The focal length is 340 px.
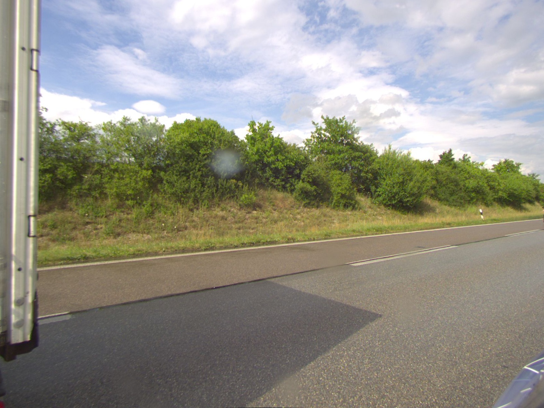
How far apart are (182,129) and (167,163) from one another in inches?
89.8

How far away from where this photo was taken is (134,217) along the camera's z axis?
594 inches

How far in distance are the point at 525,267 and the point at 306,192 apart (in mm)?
16623

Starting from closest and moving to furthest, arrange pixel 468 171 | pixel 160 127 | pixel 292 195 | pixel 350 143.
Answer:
1. pixel 160 127
2. pixel 292 195
3. pixel 350 143
4. pixel 468 171

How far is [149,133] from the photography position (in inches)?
731

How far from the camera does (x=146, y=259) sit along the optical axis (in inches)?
326

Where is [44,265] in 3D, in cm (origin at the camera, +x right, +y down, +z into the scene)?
(-516, 135, 753)

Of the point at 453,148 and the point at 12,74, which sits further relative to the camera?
the point at 453,148

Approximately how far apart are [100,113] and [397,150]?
1233 inches

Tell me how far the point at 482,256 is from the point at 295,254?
514 cm

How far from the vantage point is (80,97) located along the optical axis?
61.6 inches

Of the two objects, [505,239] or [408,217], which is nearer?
[505,239]

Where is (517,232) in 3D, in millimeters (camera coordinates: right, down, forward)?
(11998, 1326, 16835)

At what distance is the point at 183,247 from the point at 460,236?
1170cm

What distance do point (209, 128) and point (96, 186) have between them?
7425mm

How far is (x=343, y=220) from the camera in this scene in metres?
23.3

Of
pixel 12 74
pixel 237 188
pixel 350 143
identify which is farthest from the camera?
pixel 350 143

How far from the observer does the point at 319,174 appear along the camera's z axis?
2370cm

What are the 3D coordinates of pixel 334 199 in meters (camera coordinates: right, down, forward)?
(4.64, -0.35, 25.20)

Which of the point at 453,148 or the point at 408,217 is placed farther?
the point at 453,148

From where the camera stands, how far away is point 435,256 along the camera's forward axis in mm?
9347

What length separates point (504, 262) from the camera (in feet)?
28.0

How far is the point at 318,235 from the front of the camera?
13763mm
